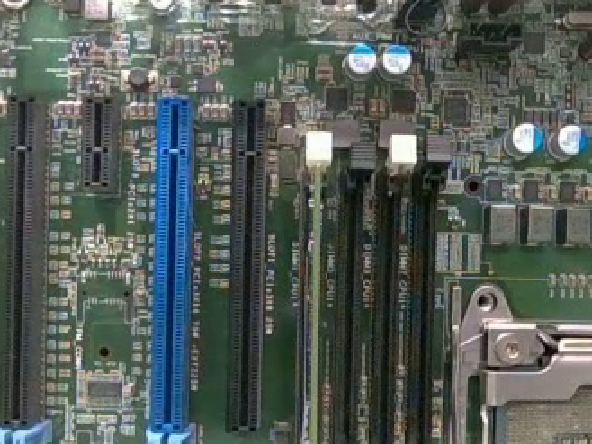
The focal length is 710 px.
[request] Estimate the camera's range to the white latch at (x=319, y=150).
a. 18.4 centimeters
b. 33.4 centimeters
c. 109.1 centimeters
d. 60.3 centimeters
[reply] a. 18.4 centimeters
[request] What depth does the camera see the spot at pixel (x=547, y=346) at?
a. 19.7 centimeters
b. 28.6 centimeters
c. 41.5 centimeters
[reply] a. 19.7 centimeters
[request] Length of the straight line joining the white latch at (x=319, y=150) and the spot at pixel (x=17, y=166)?
a. 8.4 centimeters
b. 5.7 centimeters
[reply] a. 8.4 centimeters
[request] How far off is the spot at pixel (x=153, y=351) from whoever took this picture?
a. 19.0 centimeters
b. 32.7 centimeters
[reply] a. 19.0 centimeters
